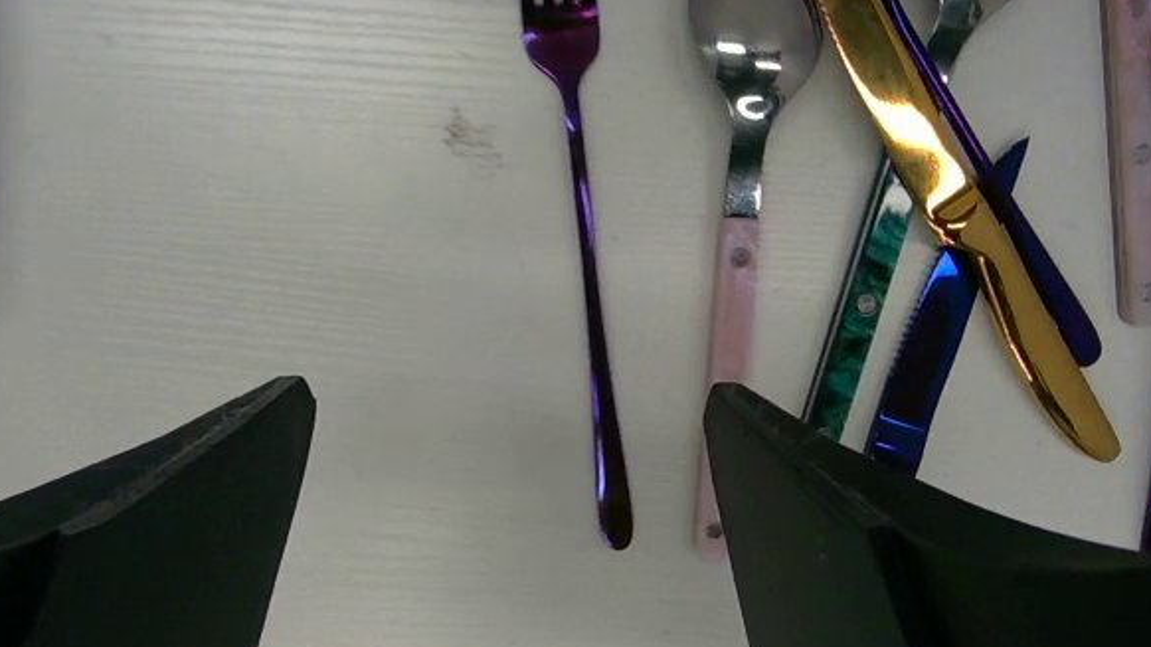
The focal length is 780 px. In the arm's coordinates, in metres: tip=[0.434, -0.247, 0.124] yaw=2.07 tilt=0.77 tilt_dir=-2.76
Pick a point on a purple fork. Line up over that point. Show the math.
Purple fork: pixel (584, 218)
Spot straight below the gripper: (485, 326)
Offset right in the image ≈ 0.030 m
Offset up in the image ≈ 0.035 m
Image right, in the arm's axes = (cos(yaw), sin(yaw)) = (cos(2.07), sin(2.07)) = (-0.479, 0.878)
Image up, in the arm's axes = (-sin(yaw), cos(yaw)) = (-0.878, -0.479)
Move = offset right × image right + offset up × image up = 0.030 × (-0.479, 0.878) + 0.035 × (-0.878, -0.479) = (-0.045, 0.010) m
Target = tip + move = (0.434, -0.247) + (-0.045, 0.010) = (0.389, -0.237) m
Distance to move = √((-0.045)² + 0.010²) = 0.046 m
Lined up before the move (within 0.02 m)? 0.046 ≥ 0.02, so no
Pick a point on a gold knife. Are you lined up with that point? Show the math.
Gold knife: pixel (930, 149)
Spot straight below the gripper: (485, 326)
Offset right in the image ≈ 0.134 m
Offset up in the image ≈ 0.057 m
Image right, in the arm's axes = (cos(yaw), sin(yaw)) = (cos(2.07), sin(2.07)) = (-0.479, 0.878)
Image up, in the arm's axes = (-sin(yaw), cos(yaw)) = (-0.878, -0.479)
Move = offset right × image right + offset up × image up = 0.134 × (-0.479, 0.878) + 0.057 × (-0.878, -0.479) = (-0.114, 0.090) m
Target = tip + move = (0.434, -0.247) + (-0.114, 0.090) = (0.320, -0.157) m
Distance to move = √((-0.114)² + 0.090²) = 0.145 m
Lined up (within 0.02 m)? 0.145 ≥ 0.02, so no
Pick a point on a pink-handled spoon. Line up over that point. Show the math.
Pink-handled spoon: pixel (740, 141)
Spot straight below the gripper: (485, 326)
Offset right in the image ≈ 0.076 m
Offset up in the image ≈ 0.059 m
Image right, in the arm's axes = (cos(yaw), sin(yaw)) = (cos(2.07), sin(2.07)) = (-0.479, 0.878)
Image up, in the arm's axes = (-sin(yaw), cos(yaw)) = (-0.878, -0.479)
Move = offset right × image right + offset up × image up = 0.076 × (-0.479, 0.878) + 0.059 × (-0.878, -0.479) = (-0.088, 0.038) m
Target = tip + move = (0.434, -0.247) + (-0.088, 0.038) = (0.346, -0.209) m
Distance to move = √((-0.088)² + 0.038²) = 0.096 m
Lined up before the move (within 0.02 m)? 0.096 ≥ 0.02, so no
